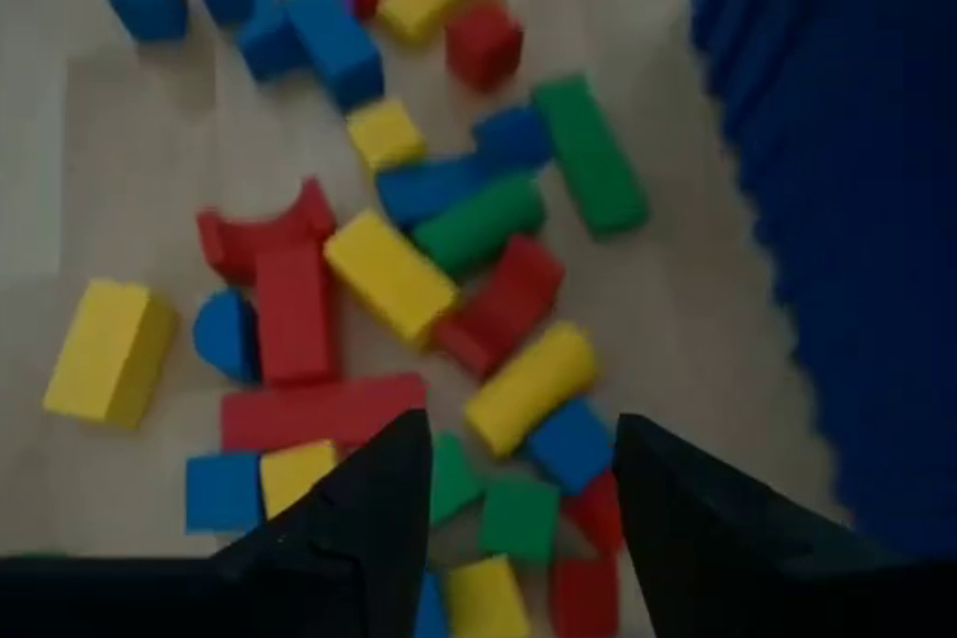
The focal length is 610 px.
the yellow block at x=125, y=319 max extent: 61mm
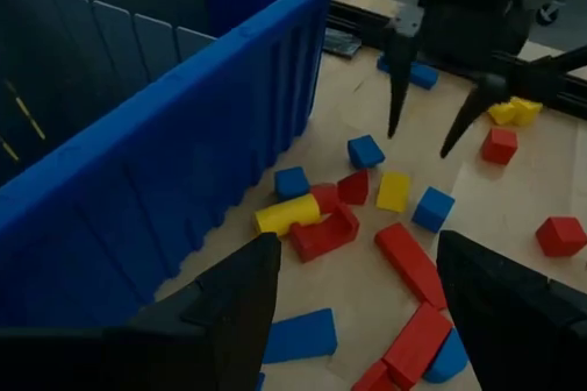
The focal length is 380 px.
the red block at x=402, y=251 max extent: 90mm
